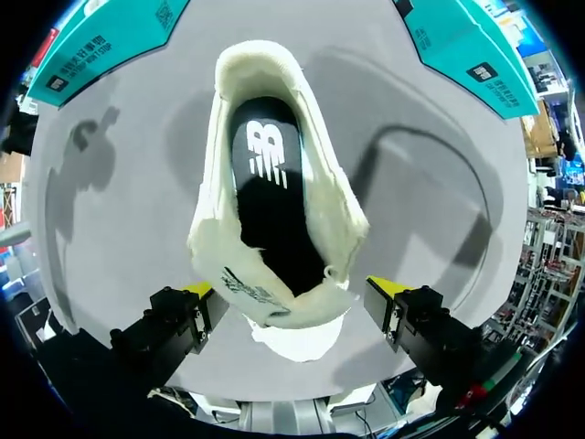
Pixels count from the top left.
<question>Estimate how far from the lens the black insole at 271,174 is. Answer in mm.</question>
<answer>151 millimetres</answer>
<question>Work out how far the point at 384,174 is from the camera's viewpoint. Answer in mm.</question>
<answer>208 millimetres</answer>
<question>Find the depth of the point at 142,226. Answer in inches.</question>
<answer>7.1 inches</answer>
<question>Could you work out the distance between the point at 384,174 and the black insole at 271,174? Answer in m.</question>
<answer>0.136 metres</answer>
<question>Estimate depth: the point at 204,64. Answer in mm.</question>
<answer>169 millimetres</answer>
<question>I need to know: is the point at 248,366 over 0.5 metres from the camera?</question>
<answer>No</answer>
